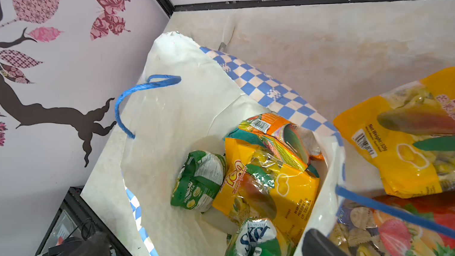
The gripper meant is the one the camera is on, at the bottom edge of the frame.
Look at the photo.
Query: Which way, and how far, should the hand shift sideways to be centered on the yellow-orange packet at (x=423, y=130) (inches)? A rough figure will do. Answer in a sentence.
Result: Measured sideways from the fingers, the position of the yellow-orange packet at (x=423, y=130) is 11 in right.
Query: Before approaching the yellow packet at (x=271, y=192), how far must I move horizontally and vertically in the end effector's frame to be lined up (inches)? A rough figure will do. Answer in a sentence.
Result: The in-plane displacement from the gripper axis to the yellow packet at (x=271, y=192) amounts to 5 in right and 6 in down.
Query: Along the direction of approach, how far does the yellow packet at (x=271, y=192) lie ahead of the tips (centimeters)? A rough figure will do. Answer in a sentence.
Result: In the pointing direction, the distance still to close between the jaws and the yellow packet at (x=271, y=192) is 19 cm.
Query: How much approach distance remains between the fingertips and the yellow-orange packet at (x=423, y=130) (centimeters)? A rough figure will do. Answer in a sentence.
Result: The forward offset of the yellow-orange packet at (x=423, y=130) from the gripper's fingertips along the tool axis is 17 cm.
